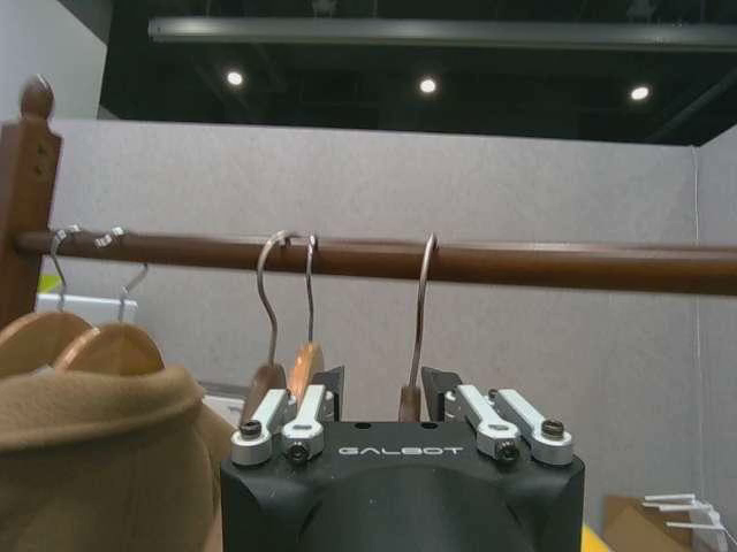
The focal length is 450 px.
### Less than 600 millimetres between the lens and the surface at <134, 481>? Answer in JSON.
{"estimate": true}

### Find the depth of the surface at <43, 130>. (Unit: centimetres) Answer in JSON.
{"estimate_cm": 43.5}

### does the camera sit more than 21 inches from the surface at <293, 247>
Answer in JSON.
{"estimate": false}

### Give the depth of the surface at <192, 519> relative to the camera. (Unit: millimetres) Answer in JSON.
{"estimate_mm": 405}

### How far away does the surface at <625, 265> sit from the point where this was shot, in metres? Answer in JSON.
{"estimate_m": 0.242}

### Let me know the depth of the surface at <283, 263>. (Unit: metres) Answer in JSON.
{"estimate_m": 0.317}

